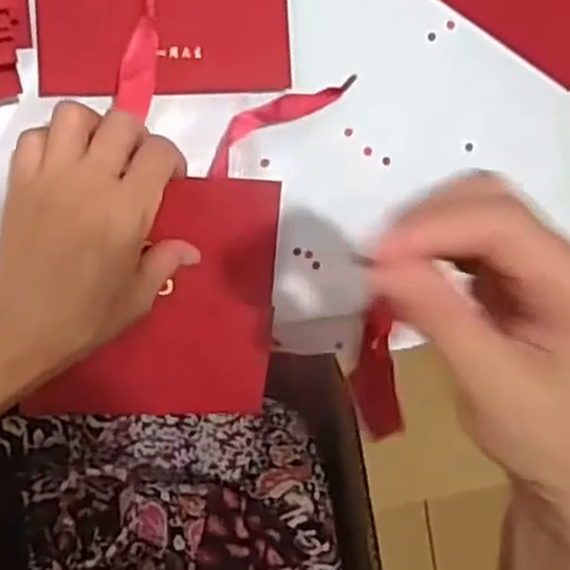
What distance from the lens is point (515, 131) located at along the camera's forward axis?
0.495 meters

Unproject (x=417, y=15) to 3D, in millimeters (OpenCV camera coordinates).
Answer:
(78, -163, 481)

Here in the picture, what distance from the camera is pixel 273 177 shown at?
0.458 m

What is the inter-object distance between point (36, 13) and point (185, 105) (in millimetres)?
97

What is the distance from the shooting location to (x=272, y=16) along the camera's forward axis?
44.5 centimetres

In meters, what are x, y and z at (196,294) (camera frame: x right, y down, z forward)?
(-0.051, 0.005, 0.439)

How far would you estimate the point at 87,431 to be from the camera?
51.6cm

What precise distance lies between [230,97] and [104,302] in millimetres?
154

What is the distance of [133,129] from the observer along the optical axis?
1.232 ft

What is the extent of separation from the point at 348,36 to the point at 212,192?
12.6 centimetres

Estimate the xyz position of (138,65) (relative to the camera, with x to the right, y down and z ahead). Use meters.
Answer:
(-0.080, -0.120, 0.416)

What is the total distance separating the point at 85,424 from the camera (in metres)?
0.516

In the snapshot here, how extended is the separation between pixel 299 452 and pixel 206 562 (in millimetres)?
133

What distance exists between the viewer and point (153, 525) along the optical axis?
444mm

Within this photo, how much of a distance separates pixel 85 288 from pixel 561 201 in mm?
304

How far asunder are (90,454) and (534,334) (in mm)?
352

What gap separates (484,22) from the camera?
0.493 meters

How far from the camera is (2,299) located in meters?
0.345
